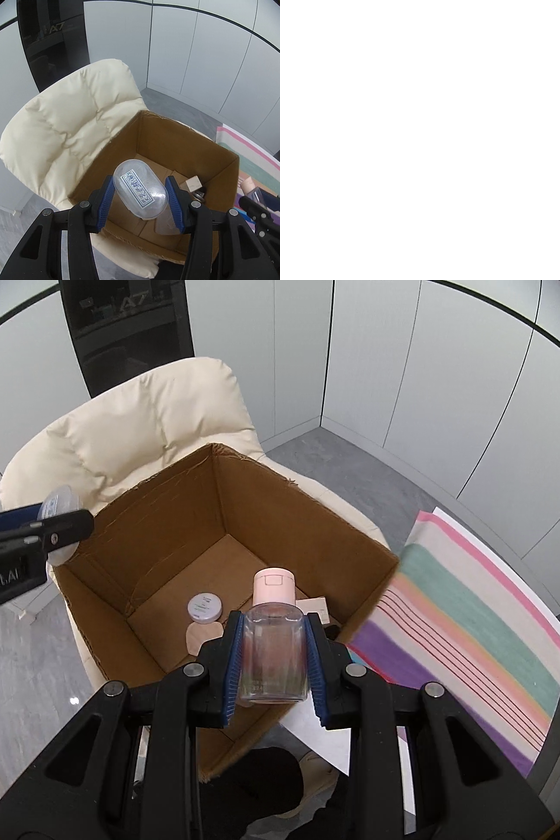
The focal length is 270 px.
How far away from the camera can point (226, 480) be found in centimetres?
38.9

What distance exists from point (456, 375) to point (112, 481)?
3.961 feet

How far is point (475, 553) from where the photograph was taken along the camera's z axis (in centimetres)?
46.6

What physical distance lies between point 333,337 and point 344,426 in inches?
20.75

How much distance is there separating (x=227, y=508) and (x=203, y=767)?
38.4cm

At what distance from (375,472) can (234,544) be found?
1032 millimetres

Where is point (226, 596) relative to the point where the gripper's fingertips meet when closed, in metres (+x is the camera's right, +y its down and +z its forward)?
(-0.089, 0.030, 0.323)

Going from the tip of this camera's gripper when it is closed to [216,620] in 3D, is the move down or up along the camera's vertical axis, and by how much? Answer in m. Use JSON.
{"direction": "down", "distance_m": 0.066}

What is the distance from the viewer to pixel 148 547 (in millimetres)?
383

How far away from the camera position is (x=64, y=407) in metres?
0.48

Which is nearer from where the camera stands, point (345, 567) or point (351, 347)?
point (345, 567)

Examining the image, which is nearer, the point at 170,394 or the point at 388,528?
the point at 170,394

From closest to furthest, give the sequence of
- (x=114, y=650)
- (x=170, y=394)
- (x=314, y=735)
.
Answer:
(x=114, y=650), (x=314, y=735), (x=170, y=394)

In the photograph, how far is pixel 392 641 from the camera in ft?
1.25

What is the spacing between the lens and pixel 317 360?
1057mm

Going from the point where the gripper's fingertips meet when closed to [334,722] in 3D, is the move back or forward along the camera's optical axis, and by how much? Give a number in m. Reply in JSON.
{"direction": "back", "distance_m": 0.065}

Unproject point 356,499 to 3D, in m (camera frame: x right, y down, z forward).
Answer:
(0.347, -0.272, 1.150)

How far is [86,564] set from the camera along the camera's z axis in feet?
0.96

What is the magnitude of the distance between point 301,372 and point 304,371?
0.059ft

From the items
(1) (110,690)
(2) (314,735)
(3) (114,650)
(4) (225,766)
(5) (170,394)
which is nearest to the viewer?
(1) (110,690)

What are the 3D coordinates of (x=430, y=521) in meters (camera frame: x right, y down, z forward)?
(0.324, -0.081, 0.505)

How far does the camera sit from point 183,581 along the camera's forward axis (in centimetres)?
46.5

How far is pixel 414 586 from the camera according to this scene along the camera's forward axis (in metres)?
0.43

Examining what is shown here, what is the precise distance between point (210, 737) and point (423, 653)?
1.120 feet

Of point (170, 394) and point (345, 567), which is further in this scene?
point (170, 394)

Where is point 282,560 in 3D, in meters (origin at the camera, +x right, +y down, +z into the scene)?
(0.003, 0.000, 0.431)

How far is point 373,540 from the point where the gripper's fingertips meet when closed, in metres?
0.17
